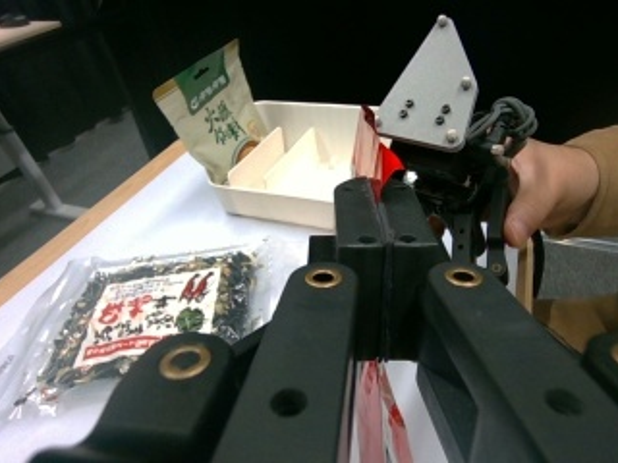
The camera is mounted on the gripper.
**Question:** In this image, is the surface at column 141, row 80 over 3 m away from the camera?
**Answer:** nope

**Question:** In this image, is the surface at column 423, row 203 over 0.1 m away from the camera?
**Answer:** yep

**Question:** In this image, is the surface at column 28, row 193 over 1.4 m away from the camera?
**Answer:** yep

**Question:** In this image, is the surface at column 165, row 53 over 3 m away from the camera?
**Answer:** nope

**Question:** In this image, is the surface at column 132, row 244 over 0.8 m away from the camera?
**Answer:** nope

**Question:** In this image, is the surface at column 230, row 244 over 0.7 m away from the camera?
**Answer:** nope

